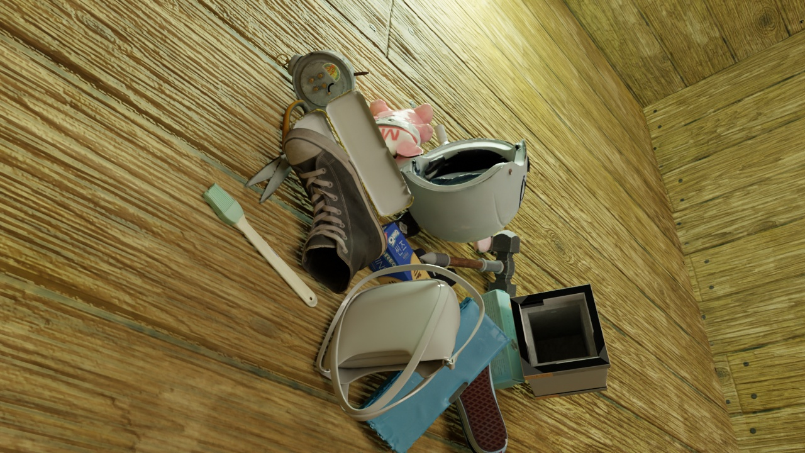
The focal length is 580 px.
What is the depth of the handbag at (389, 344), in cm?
75.1
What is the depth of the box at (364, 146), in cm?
91.0
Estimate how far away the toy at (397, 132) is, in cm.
102.4
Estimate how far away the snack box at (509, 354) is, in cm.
107.7
